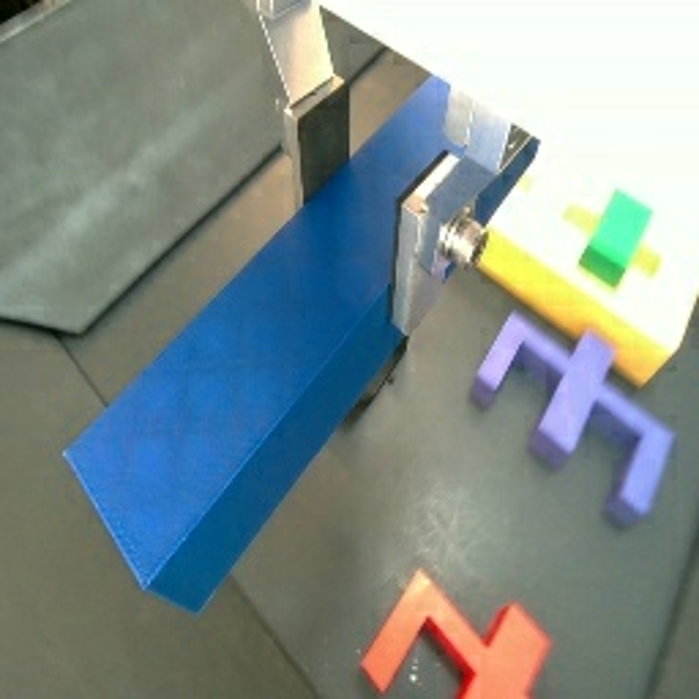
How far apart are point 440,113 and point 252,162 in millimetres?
418

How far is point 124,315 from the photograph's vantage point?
17.79 inches

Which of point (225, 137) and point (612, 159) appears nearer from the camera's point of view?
point (612, 159)

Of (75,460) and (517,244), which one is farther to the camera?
(517,244)

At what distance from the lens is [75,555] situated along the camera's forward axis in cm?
29.0

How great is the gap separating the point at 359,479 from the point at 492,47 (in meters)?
0.34

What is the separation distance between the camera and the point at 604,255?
14.98 inches

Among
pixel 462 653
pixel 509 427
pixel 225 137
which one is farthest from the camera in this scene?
pixel 225 137

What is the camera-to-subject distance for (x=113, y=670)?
0.831 ft

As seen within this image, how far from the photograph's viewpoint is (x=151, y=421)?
0.11 metres

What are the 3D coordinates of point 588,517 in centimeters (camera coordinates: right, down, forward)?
(21.3, 10.9, 36.4)

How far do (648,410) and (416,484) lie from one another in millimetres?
233

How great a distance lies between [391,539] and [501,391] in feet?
0.50

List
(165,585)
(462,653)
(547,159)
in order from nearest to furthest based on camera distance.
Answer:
(165,585) → (462,653) → (547,159)

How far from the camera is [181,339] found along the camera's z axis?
0.388 feet

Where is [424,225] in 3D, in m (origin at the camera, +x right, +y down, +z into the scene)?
(0.020, -0.023, 0.103)

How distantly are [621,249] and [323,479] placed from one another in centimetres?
30.9

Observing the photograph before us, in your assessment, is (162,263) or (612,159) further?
(162,263)

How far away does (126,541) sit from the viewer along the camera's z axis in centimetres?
9.4

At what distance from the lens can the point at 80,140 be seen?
43.3 centimetres

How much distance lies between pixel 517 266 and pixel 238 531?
39.4cm

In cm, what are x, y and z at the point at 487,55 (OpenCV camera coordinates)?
(2.2, -3.3, 6.3)

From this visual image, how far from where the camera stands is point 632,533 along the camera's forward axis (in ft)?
1.18
